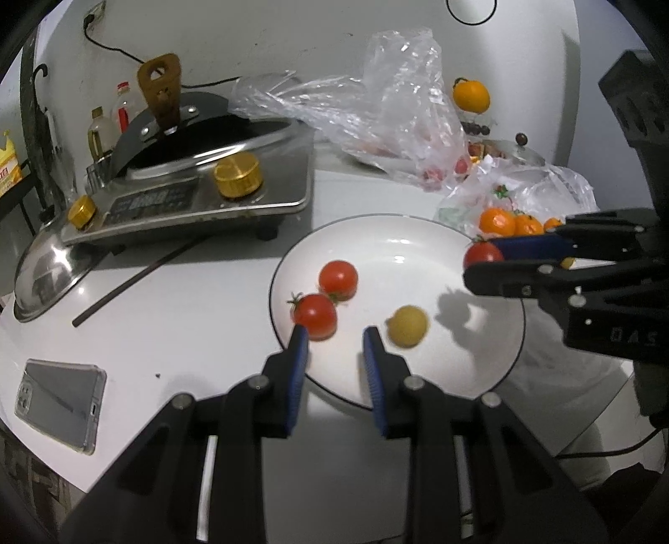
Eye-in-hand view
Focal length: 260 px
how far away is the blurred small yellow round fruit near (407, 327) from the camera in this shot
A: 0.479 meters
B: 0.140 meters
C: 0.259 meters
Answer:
B
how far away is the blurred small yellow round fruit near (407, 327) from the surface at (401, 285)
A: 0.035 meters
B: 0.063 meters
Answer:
B
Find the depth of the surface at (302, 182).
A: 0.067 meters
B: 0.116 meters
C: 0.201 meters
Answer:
C
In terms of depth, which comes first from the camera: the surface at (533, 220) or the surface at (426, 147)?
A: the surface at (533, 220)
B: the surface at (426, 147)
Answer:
A
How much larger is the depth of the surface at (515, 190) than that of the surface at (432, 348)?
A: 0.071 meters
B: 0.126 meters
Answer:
B
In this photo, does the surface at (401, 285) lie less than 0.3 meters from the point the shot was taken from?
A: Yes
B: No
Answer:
A
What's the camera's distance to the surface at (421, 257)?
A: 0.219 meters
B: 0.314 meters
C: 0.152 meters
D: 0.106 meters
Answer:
A
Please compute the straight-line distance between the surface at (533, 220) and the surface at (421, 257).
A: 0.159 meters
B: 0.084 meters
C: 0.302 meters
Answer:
A
